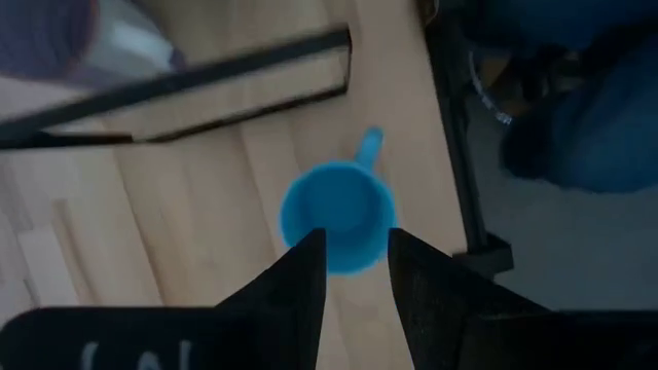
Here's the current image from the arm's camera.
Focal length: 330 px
[request] From where this photo was taken, how far away is the bright blue mug at x=337, y=215 (cm)? Digits only.
[reply] 29.0
[request] which of the spot at x=209, y=138 and the spot at x=1, y=141 does the camera see from farther away
[reply] spot at x=209, y=138
[request] Distance of the spot at x=246, y=267 from the lens (cm)? Digits only.
[reply] 36.0
[request] Next: the spot at x=352, y=205 or the spot at x=9, y=232, which is closer to the camera?
[reply] spot at x=352, y=205
[request] I want to know how far the spot at x=60, y=303 is from the camera. Measure in cm. Digits only.
[reply] 37.0
[request] How far from the camera would you say the spot at x=448, y=327 is (cm)? Digits only.
[reply] 6.6
